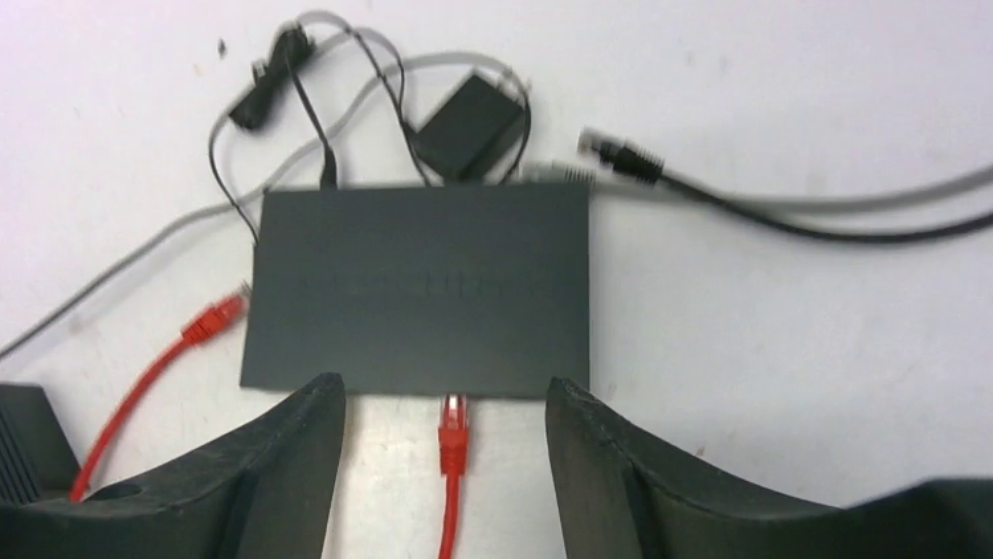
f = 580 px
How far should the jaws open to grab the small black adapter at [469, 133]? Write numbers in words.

Fifty millimetres

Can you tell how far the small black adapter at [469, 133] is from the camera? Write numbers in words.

Two hundred seventy-nine millimetres

